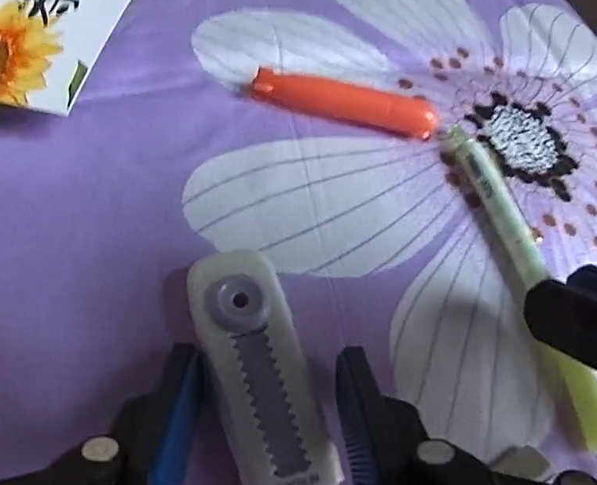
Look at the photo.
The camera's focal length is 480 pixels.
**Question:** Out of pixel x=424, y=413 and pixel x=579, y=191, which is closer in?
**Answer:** pixel x=424, y=413

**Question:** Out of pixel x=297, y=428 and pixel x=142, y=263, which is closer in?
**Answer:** pixel x=297, y=428

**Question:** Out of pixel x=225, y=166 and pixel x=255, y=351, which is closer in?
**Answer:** pixel x=255, y=351

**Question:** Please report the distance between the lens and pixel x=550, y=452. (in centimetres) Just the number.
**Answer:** 12.5

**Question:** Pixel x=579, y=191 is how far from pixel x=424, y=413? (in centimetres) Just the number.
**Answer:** 11.5

